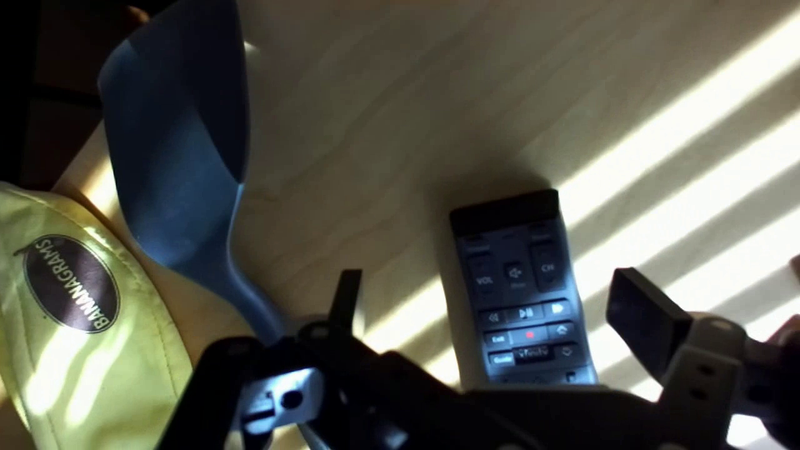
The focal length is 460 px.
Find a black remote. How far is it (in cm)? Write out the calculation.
Location: (509, 232)
Edge pixels: (471, 307), (575, 285)
Span in the image = sqrt((575 - 471)^2 + (307 - 285)^2) = 106 px
Real span: about 4.1 cm
Distance = focal length * real span / span in the image = 460 * 4.1 / 106 = 17.8 cm
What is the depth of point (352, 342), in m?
0.111
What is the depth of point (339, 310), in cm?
12.8
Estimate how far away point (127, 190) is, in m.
0.200
